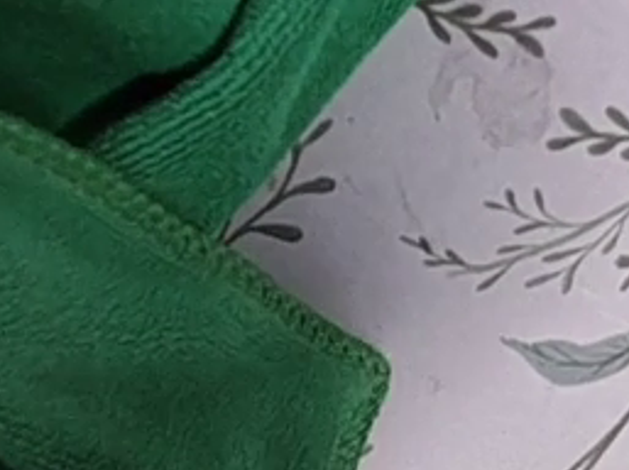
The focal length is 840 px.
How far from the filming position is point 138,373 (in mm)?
129

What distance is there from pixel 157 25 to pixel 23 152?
0.084ft

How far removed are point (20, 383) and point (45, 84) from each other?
45 millimetres

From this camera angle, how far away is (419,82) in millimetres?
147

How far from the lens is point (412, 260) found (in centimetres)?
15.3

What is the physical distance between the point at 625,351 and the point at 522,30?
0.065 m

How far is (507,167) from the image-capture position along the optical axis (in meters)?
0.149

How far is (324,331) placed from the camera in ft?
0.471

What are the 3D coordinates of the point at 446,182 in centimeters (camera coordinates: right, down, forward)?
(2.4, -1.0, 15.0)

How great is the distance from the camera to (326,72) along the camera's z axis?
13.6 centimetres

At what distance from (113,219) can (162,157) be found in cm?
1.3

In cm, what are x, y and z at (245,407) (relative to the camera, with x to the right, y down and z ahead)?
(-1.2, 2.9, 13.9)

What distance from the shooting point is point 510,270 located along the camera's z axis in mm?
152

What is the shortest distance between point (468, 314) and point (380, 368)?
0.063ft

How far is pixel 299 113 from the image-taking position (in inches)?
5.35

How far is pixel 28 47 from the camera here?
113 mm

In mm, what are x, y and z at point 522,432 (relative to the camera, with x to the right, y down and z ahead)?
(40, 39, 158)

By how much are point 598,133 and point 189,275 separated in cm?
7.8
